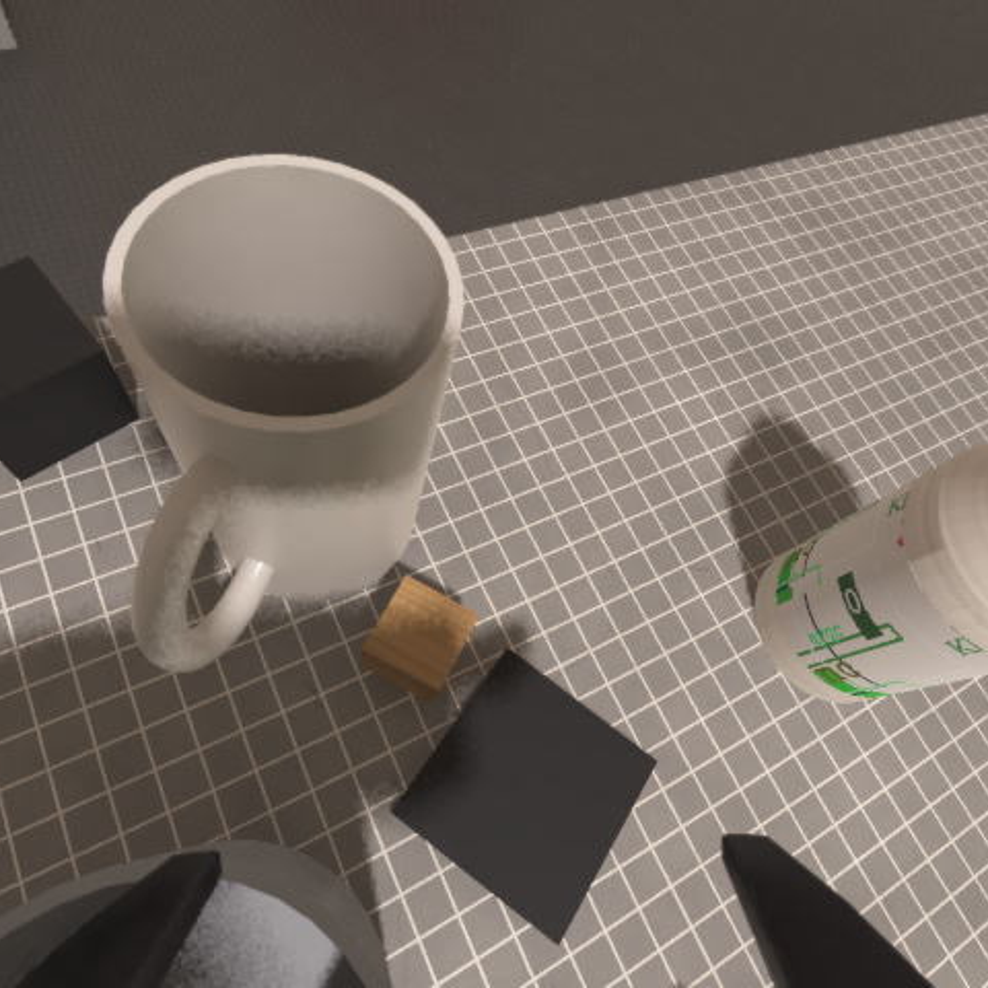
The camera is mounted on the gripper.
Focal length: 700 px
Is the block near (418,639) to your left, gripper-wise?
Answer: Yes
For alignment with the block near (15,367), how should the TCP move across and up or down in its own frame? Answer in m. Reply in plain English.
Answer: About 0.132m to the left and 0.077m up.
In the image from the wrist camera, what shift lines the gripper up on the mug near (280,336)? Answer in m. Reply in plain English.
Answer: Shift 0.060m to the left and 0.085m up.
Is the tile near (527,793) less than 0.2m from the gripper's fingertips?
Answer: Yes
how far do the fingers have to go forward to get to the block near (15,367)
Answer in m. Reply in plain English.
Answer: About 0.098m.
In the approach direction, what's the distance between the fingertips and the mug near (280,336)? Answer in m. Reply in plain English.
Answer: The mug near (280,336): 0.104m.
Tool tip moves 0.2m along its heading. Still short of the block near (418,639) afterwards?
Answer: No
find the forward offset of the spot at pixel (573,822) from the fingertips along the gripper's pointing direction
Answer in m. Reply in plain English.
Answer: It's 0.092m.
